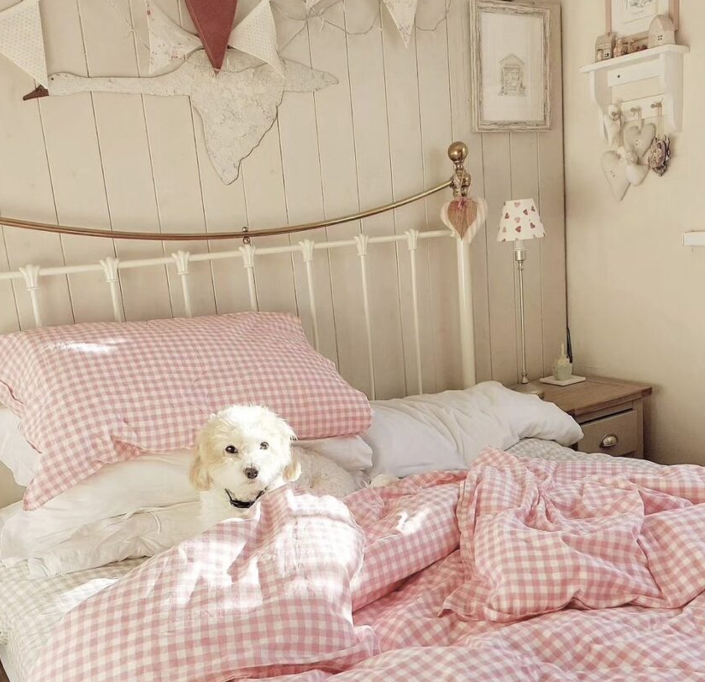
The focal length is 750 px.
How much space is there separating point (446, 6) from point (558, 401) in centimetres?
126

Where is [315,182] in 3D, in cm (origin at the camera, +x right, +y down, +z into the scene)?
(-11, -45, 214)

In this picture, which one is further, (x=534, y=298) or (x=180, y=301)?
(x=534, y=298)

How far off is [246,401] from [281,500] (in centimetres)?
41

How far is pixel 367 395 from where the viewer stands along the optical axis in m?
2.30

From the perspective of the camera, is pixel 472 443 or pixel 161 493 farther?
pixel 472 443

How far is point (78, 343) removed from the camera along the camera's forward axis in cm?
156

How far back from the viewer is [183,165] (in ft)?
6.35

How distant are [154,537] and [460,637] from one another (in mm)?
646

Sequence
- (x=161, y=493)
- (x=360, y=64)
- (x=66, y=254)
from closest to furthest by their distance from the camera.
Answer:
(x=161, y=493)
(x=66, y=254)
(x=360, y=64)

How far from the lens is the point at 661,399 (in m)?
2.44

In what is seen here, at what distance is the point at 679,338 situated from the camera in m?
2.37

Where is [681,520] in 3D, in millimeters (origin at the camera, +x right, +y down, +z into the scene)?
(510, 278, 1164)

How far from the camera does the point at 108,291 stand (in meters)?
1.86

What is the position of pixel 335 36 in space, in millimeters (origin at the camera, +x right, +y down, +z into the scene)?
(-49, -862, 2126)

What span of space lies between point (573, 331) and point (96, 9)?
1.86 metres

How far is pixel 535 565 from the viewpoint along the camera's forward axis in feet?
3.56

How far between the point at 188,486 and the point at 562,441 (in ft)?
3.45

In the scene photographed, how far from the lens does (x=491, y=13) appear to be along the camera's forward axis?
237 centimetres

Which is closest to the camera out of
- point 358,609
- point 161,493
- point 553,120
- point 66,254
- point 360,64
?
point 358,609

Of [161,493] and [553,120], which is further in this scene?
[553,120]

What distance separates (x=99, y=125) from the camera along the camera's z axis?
1.82 m

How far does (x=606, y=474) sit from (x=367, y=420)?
52 centimetres
